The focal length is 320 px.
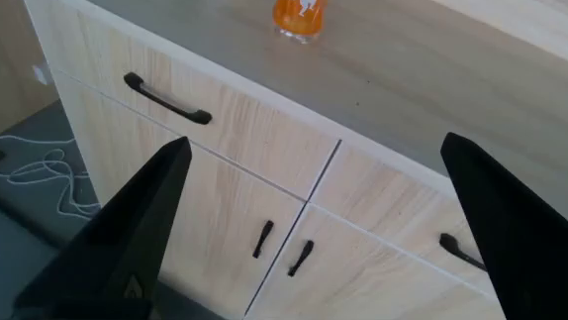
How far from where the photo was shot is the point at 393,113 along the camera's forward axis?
14.31 inches

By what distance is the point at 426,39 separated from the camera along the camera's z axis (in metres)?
0.49

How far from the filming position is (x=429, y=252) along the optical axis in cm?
41.3

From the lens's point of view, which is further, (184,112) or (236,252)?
(236,252)

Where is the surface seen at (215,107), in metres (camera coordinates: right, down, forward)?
(-0.075, -0.058, 0.359)

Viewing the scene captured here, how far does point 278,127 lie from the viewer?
0.35m

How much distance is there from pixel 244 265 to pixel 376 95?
0.43 metres

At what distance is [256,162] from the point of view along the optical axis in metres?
0.40

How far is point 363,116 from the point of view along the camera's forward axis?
34.7cm

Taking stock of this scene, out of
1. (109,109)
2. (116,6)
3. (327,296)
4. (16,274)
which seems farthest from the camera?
(16,274)

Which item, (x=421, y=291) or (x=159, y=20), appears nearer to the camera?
(x=159, y=20)

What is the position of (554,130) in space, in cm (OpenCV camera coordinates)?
(36.5, -4.0, 42.1)

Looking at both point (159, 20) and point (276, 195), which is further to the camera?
point (276, 195)

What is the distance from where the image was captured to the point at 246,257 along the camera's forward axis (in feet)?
1.99

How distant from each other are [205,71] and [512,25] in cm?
60.7

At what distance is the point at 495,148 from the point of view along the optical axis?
1.212 feet

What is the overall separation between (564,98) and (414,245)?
33.7cm

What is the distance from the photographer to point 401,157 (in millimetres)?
325

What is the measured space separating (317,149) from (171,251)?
1.803 feet

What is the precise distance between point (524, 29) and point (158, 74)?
0.66 m

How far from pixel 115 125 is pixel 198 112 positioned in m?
0.17

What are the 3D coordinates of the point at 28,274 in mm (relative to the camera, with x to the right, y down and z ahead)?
(-840, 378, 1094)

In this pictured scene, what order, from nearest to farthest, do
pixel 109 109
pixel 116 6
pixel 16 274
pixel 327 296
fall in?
1. pixel 116 6
2. pixel 109 109
3. pixel 327 296
4. pixel 16 274
